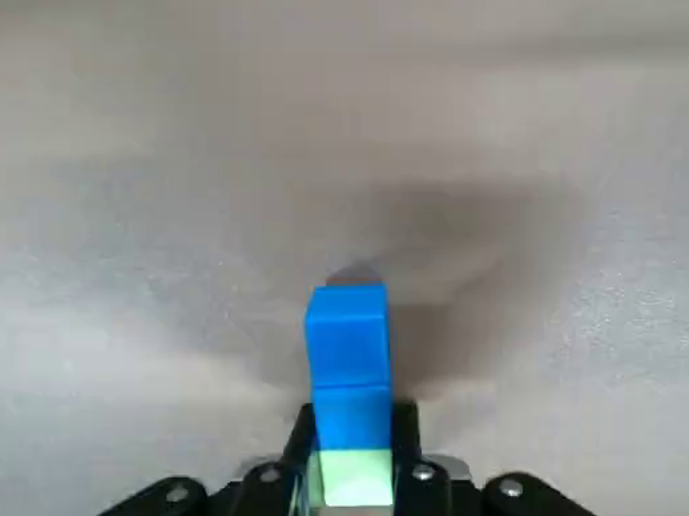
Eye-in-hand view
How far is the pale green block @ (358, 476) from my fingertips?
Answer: 0.024 m.
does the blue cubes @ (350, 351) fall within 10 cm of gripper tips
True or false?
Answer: true
